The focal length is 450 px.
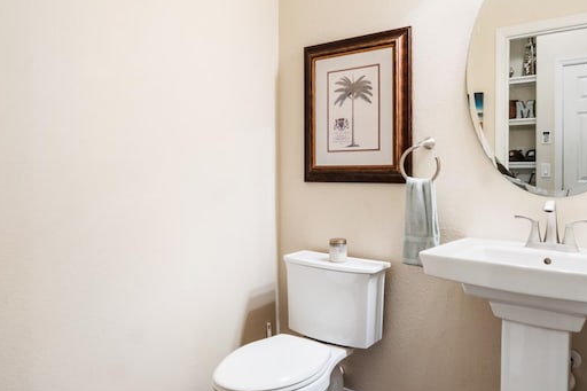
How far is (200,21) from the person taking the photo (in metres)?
1.88

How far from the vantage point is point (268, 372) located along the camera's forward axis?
154 centimetres

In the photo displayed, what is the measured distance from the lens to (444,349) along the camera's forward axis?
70.8 inches

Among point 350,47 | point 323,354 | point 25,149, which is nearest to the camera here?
point 25,149

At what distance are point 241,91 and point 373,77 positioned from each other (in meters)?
0.61

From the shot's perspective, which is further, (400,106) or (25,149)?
(400,106)

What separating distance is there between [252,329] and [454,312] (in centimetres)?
95

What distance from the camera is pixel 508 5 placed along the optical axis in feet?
5.26

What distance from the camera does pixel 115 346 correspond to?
1625mm

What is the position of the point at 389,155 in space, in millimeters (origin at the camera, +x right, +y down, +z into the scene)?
(416, -175, 1922)

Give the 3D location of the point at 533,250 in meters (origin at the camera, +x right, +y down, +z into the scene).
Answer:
(0.79, 0.18, 1.45)

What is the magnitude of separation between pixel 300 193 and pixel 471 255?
96 centimetres

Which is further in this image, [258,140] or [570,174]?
[258,140]

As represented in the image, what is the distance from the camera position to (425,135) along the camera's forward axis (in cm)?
183

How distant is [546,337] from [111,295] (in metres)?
1.42

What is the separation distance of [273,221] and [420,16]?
119 cm

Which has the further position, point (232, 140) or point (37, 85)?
point (232, 140)

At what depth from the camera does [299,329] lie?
6.50 feet

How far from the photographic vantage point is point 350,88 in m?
2.03

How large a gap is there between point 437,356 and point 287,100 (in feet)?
4.54

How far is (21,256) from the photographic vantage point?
1.38m

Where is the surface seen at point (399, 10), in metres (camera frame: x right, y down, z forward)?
(0.46, -0.79, 1.88)

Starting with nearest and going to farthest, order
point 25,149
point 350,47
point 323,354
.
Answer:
point 25,149, point 323,354, point 350,47
